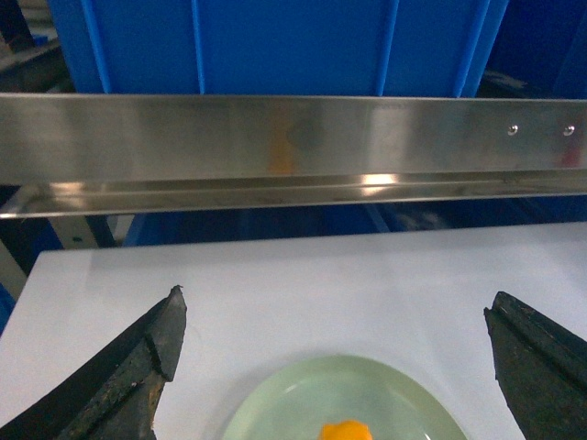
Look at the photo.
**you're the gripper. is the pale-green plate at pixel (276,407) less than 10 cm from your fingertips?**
No.

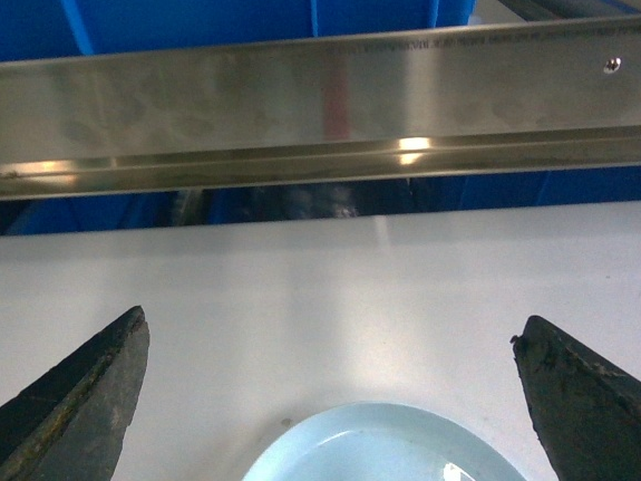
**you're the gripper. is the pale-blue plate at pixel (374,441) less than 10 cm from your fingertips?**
No.

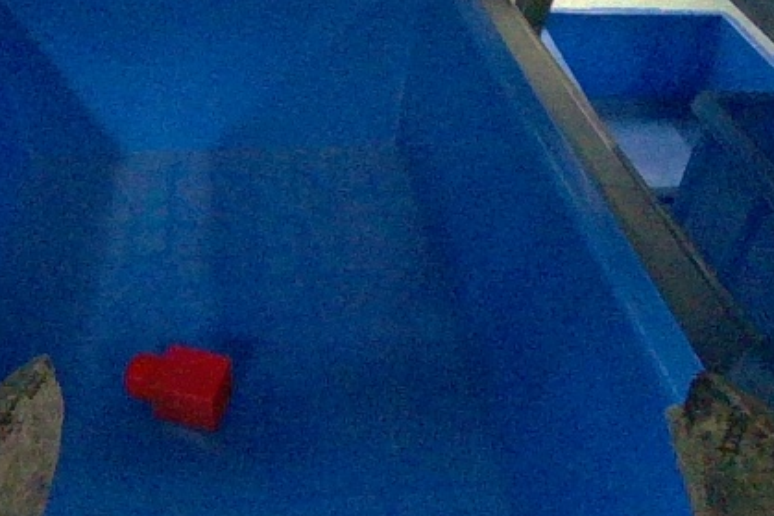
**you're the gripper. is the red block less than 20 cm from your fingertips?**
No.

